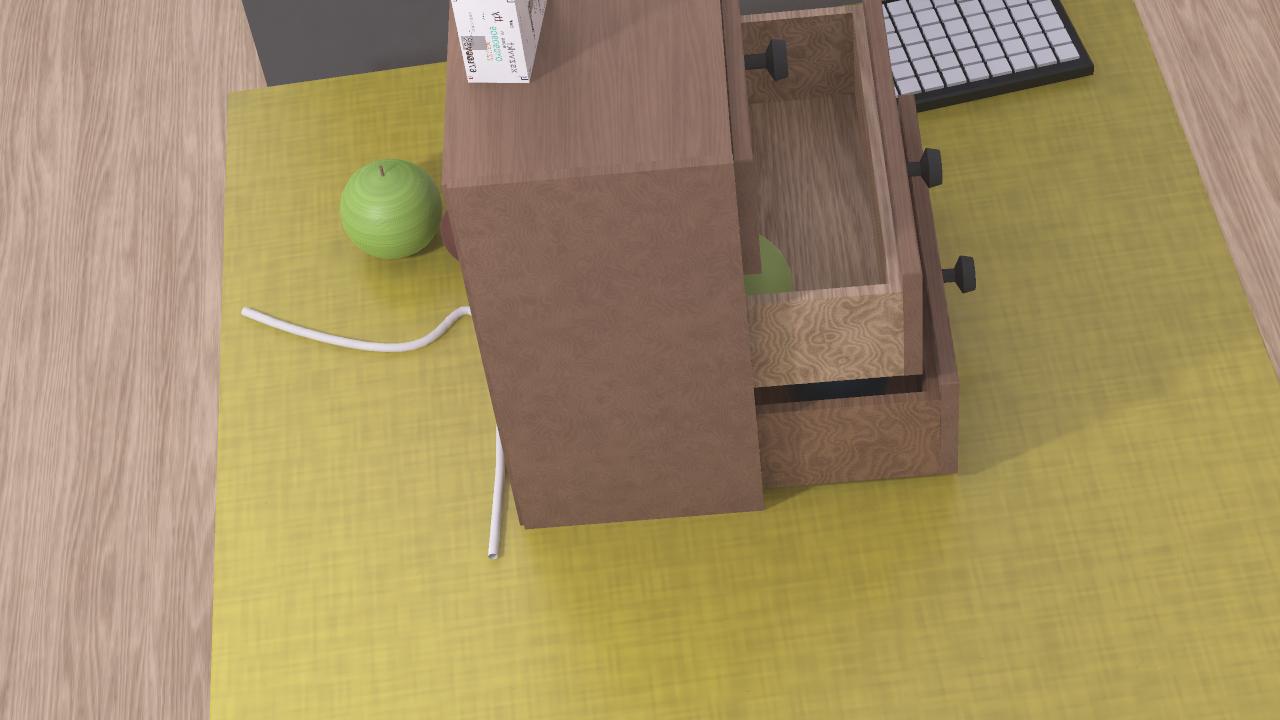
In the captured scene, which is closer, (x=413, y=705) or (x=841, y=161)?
(x=413, y=705)

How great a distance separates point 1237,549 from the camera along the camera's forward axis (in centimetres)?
150.9

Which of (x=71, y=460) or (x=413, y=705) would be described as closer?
(x=413, y=705)

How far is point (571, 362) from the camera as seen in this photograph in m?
1.442

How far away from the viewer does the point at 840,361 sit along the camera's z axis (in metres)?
1.469

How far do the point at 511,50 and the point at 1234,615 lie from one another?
603 millimetres

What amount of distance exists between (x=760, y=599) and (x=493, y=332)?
0.272m

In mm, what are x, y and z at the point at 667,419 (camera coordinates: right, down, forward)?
(18, 40, 1488)

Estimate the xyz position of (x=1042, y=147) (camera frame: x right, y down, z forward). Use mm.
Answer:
(320, -169, 1774)

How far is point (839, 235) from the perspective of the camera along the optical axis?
1.566 metres

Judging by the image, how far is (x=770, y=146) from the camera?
163.0 cm

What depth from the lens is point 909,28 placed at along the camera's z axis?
6.092ft

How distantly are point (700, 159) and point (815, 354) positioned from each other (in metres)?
0.204

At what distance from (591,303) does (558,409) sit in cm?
10.6

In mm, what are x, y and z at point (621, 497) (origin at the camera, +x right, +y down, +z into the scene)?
(-13, 96, 1552)

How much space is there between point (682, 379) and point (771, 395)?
178mm

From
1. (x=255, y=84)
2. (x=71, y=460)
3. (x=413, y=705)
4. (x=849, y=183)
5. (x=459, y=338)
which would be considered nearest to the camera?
(x=413, y=705)

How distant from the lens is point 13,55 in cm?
313.5

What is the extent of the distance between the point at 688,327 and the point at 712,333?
0.055ft

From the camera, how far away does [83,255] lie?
286.2cm

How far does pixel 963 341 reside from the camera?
1.651m

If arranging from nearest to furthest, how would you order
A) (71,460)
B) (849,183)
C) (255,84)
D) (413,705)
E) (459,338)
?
(413,705) < (849,183) < (459,338) < (71,460) < (255,84)

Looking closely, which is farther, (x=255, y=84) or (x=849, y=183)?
(x=255, y=84)
